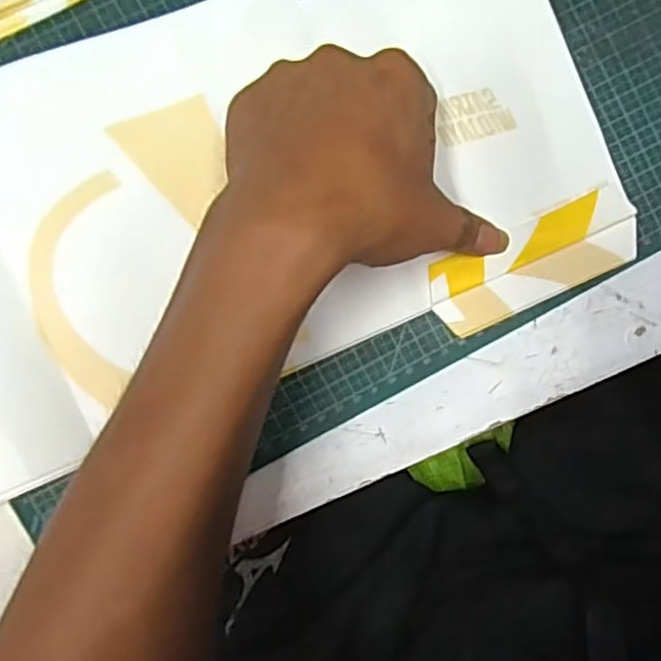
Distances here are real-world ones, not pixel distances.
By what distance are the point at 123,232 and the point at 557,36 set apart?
230 millimetres

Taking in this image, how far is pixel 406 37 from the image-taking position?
33.1 centimetres

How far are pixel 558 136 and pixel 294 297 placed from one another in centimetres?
18.3

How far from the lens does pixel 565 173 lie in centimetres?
32.5

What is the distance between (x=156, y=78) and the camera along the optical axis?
13.37 inches

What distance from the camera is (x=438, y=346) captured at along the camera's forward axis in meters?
0.336

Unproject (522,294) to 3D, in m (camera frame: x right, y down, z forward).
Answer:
(0.098, -0.018, 0.327)

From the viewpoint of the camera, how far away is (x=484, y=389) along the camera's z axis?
335 mm

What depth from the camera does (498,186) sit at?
1.079 ft

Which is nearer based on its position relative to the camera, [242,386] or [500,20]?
[242,386]

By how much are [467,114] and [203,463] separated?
211 mm

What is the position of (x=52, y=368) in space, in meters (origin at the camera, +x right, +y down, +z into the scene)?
(-0.126, 0.018, 0.343)

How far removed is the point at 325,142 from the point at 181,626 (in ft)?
0.591

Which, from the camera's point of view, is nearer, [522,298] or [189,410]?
[189,410]

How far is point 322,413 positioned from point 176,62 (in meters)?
0.181

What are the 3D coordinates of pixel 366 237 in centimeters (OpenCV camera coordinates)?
(1.5, -3.3, 24.2)

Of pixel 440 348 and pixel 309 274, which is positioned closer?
pixel 309 274

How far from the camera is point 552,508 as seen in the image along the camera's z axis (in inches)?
17.56

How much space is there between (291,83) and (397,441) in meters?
0.175

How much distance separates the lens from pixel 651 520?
1.333ft

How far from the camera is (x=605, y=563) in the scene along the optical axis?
400 millimetres
